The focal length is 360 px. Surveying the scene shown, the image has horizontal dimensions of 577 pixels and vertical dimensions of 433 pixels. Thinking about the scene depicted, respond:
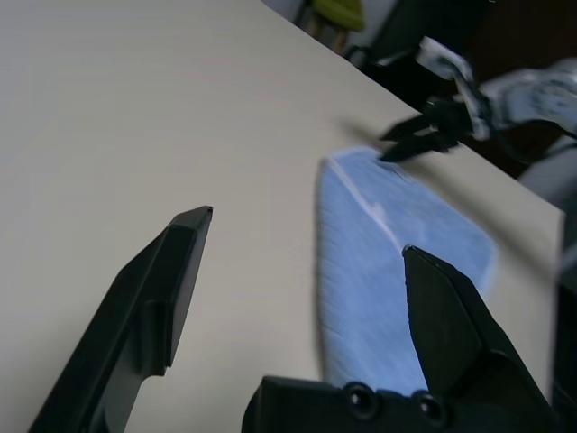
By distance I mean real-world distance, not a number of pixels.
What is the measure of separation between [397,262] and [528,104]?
247mm

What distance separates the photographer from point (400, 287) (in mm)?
297

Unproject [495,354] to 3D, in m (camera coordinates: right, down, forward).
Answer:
(0.046, 0.030, 0.078)

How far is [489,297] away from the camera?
0.358 m

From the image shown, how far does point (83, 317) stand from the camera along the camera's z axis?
0.185m

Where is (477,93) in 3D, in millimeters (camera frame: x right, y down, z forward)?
(212, -141, 397)

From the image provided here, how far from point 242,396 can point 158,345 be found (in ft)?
0.425

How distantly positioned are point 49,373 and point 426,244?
1.076 feet

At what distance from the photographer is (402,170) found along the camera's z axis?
0.473 meters

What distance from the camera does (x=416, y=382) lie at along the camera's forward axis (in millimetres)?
236

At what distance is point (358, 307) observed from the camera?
10.29 inches

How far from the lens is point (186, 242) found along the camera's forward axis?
93 millimetres

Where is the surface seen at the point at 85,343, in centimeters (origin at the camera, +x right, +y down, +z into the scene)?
(-3.7, 2.3, 6.4)

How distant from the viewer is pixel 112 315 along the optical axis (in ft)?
0.230

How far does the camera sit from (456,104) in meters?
0.417
